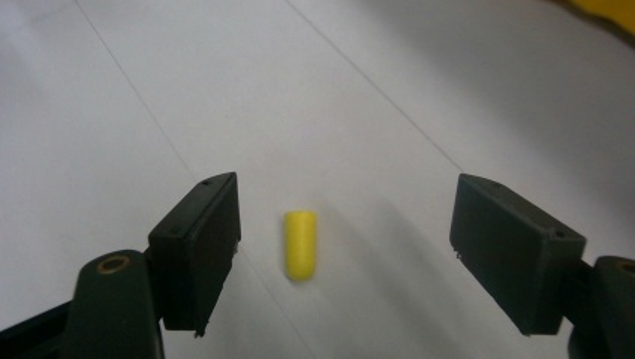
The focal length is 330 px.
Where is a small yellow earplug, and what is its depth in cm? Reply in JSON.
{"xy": [300, 220], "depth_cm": 12.0}
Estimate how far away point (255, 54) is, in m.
0.164
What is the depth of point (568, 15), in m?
0.165
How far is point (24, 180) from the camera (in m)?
0.143
